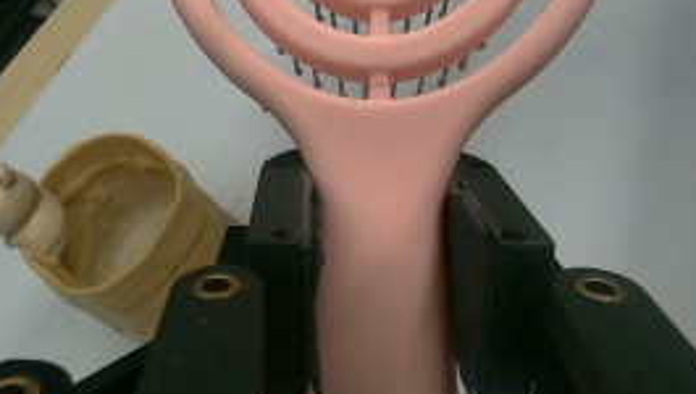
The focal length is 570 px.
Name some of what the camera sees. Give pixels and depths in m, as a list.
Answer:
- handle (384, 240): 0.079 m

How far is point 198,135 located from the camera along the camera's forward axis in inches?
13.10

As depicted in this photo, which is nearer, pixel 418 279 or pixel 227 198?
pixel 418 279

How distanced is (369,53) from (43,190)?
0.19m

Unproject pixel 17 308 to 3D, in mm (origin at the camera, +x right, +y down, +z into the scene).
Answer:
(-177, 60, 301)

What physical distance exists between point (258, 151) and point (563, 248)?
0.16 m

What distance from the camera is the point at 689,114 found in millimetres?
259

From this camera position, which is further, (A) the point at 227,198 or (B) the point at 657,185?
(A) the point at 227,198

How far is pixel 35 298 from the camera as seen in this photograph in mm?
301

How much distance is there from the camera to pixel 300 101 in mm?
80

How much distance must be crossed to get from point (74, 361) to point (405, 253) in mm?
250

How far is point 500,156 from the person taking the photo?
0.893ft

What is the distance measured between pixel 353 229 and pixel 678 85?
0.816 ft

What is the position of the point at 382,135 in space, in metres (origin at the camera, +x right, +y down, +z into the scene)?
(0.005, -0.009, 0.079)

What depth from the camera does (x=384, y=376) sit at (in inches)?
3.11

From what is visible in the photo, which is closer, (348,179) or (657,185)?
(348,179)

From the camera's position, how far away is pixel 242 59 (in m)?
0.08

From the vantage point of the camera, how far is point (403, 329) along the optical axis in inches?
3.09
